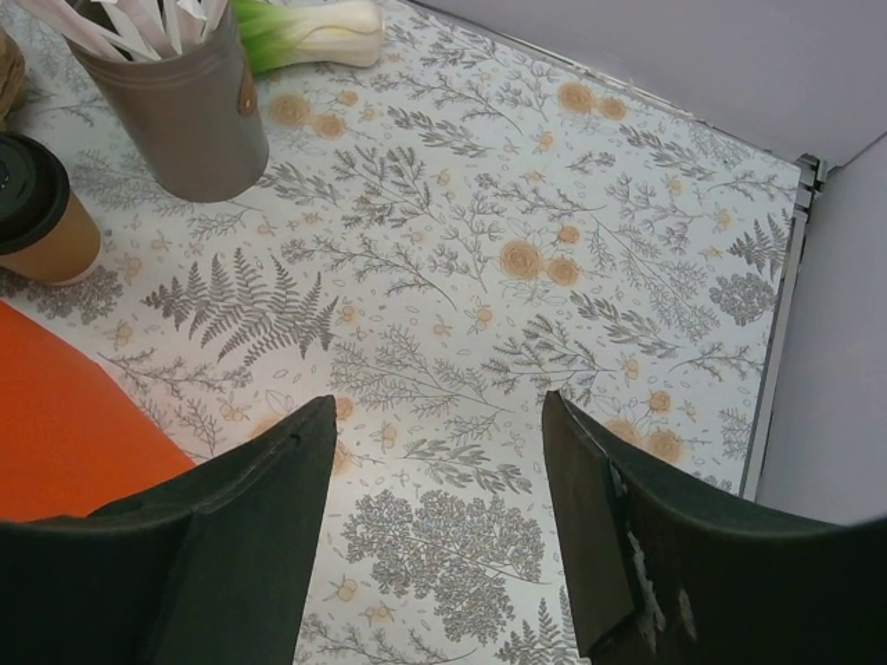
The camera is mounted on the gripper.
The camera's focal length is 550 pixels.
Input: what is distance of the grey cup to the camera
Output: Approximately 0.376 m
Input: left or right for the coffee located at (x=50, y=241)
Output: Left
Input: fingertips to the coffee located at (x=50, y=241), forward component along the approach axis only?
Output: Approximately 0.209 m
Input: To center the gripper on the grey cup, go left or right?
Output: Left
